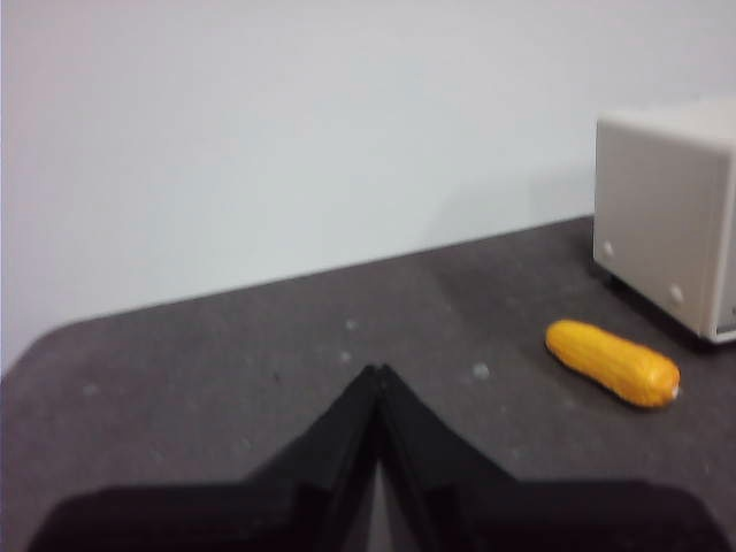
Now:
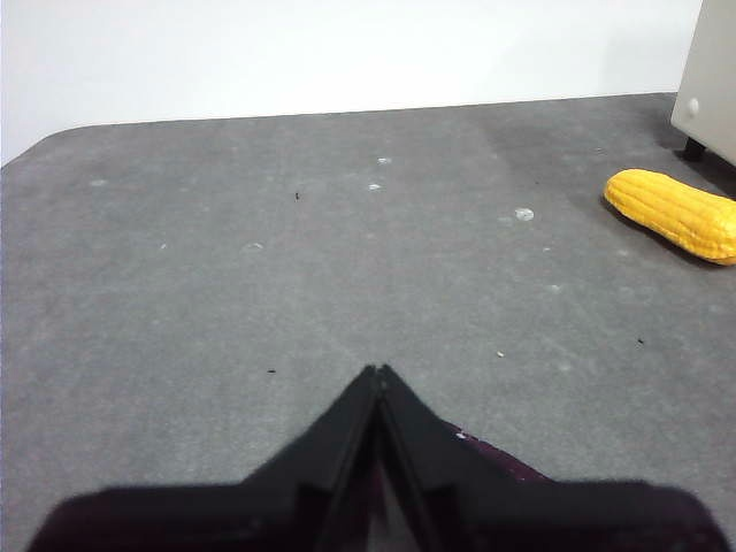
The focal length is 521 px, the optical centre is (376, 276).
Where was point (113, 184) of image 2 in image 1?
[104, 390]
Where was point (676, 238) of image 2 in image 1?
[611, 387]
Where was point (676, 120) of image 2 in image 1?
[597, 258]
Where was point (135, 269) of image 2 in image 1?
hidden
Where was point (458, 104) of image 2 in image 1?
[410, 250]
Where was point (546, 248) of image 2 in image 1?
[504, 409]
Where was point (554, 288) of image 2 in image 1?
[515, 453]
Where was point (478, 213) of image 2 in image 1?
[441, 375]
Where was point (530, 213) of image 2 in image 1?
[486, 369]
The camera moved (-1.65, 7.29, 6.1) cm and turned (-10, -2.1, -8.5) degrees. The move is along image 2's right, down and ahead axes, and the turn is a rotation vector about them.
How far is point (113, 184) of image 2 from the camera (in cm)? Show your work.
Match in image 1: (104, 390)
Lens distortion: small
Corrected for the turn = (104, 390) rotated by (10, 2.1, 8.5) degrees = (125, 258)
Parallax in y = 258 - 184 = 74 px
Pixels from centre = 258 - 276 = -18 px
Depth = (focal length · move down - pixels from centre · move ahead) / parallax = (521 · 7.29 - (-18) · 6.1) / 74 = (3798.09 - (-109.8)) / 74 = 3907.89 / 74 = 52.8 cm
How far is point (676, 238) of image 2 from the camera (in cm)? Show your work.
Match in image 1: (611, 387)
Lens distortion: small
Corrected for the turn = (611, 387) rotated by (10, 2.1, 8.5) degrees = (615, 330)
Parallax in y = 330 - 238 = 92 px
Pixels from centre = 330 - 276 = 54 px
Depth = (focal length · move down - pixels from centre · move ahead) / parallax = (521 · 7.29 - 54 · 6.1) / 92 = (3798.09 - 329.4) / 92 = 3468.69 / 92 = 37.7 cm
